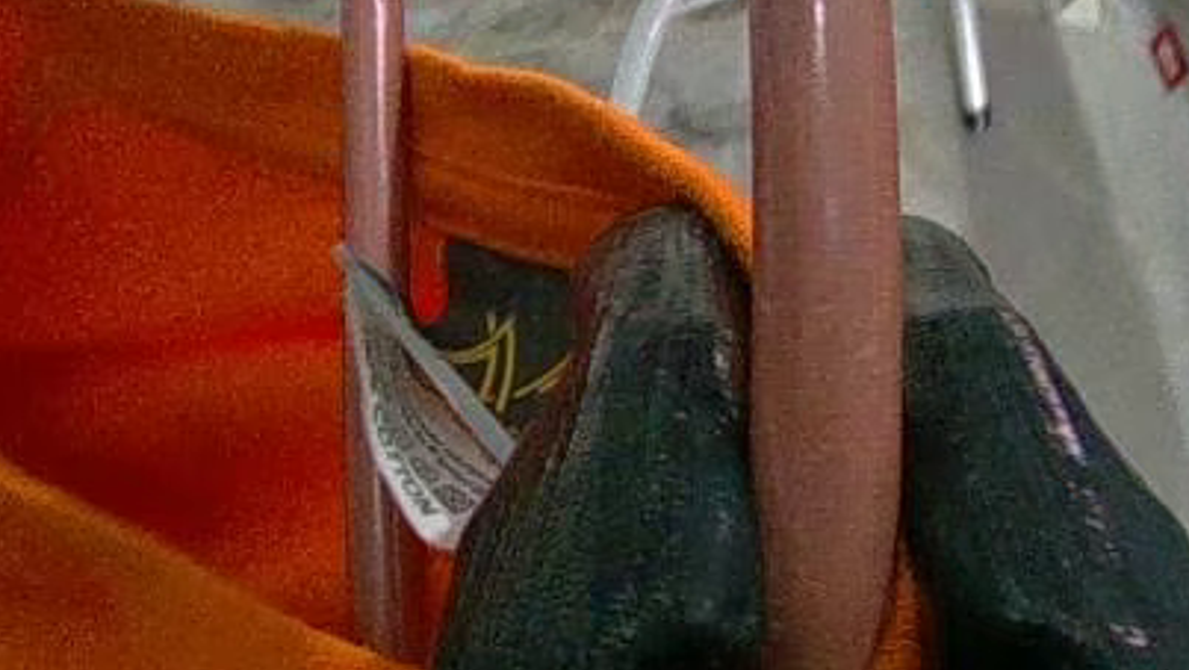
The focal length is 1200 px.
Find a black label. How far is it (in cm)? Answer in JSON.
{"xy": [491, 317], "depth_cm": 12.1}
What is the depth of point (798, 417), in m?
0.065
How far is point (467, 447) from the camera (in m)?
0.111
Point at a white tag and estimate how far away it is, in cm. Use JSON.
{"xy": [426, 426], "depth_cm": 11.2}
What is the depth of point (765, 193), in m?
0.069
